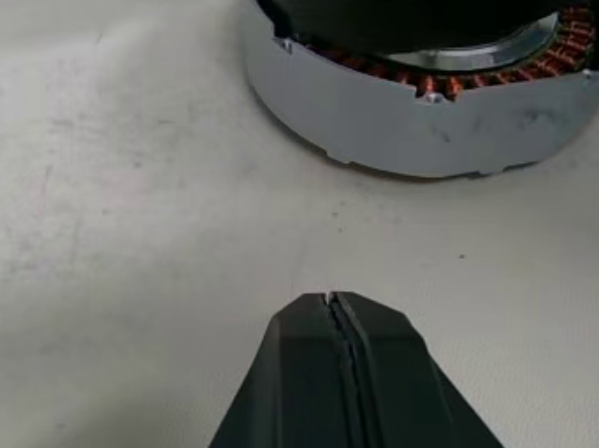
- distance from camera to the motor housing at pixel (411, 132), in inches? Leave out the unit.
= 5.8
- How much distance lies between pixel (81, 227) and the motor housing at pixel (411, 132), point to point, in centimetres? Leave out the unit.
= 7.4
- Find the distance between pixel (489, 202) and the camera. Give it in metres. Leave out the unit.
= 0.159
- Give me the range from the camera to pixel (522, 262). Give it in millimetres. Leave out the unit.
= 148
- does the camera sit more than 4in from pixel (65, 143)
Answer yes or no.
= yes
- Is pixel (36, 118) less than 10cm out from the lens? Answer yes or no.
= no
